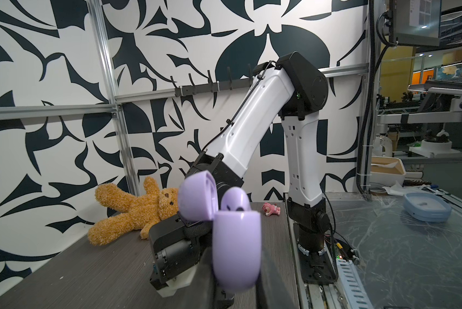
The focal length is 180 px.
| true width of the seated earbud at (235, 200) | 1 cm |
